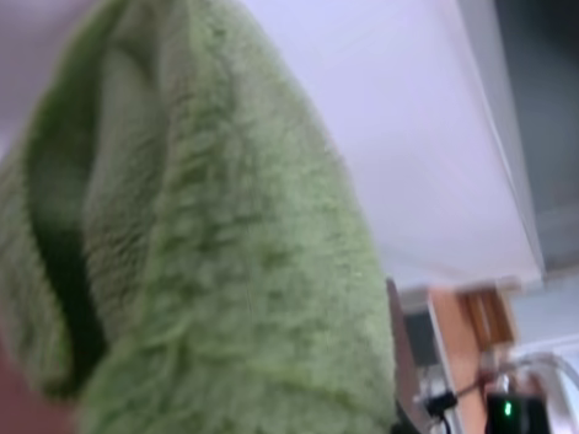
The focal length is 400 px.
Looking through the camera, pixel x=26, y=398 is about 315 millimeters away.
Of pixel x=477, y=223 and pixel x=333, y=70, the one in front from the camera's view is pixel x=333, y=70.
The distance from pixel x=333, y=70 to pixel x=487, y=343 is 1854 millimeters.
